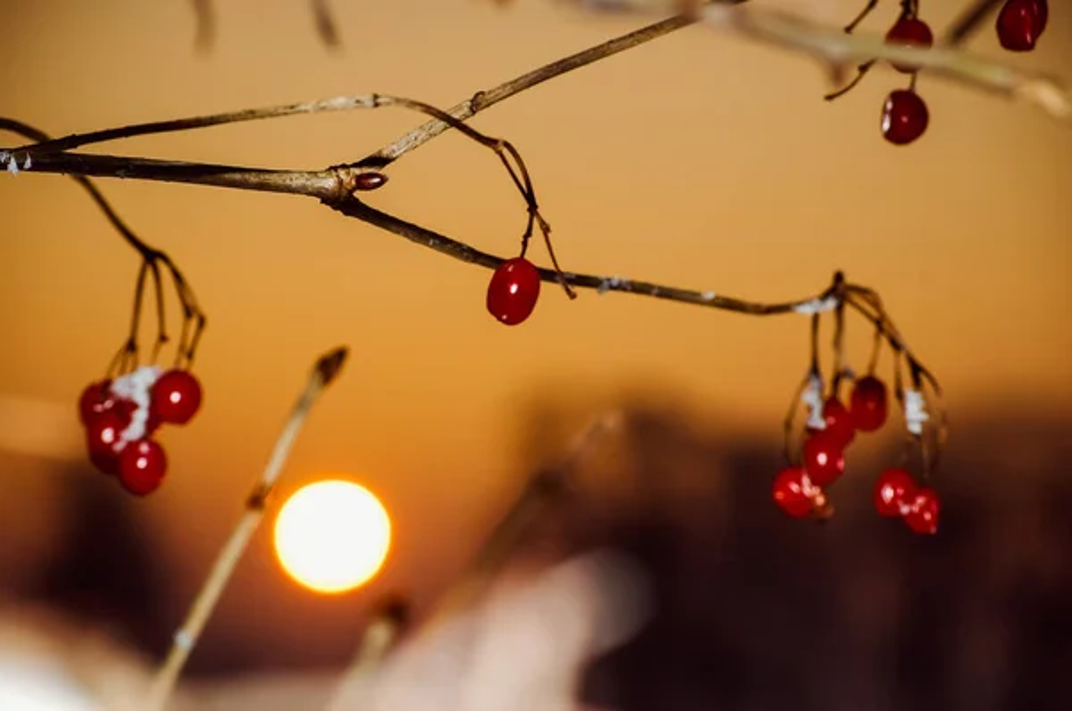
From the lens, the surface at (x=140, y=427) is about 25 cm away.
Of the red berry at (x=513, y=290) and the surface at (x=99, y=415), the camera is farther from the surface at (x=99, y=415).
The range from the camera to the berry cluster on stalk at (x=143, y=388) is 25 cm.
